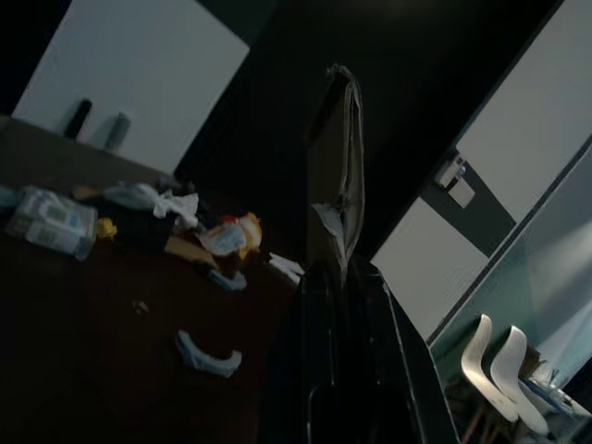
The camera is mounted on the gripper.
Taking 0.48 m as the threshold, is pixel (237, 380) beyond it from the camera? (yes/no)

No.

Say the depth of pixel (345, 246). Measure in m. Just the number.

0.089

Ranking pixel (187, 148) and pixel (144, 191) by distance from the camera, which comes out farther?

pixel (187, 148)

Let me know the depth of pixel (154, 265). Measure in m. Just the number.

0.441

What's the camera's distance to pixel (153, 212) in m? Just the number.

0.459

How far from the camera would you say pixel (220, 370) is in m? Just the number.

0.321

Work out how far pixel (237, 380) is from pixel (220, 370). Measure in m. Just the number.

0.024

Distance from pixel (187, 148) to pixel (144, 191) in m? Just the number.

0.480

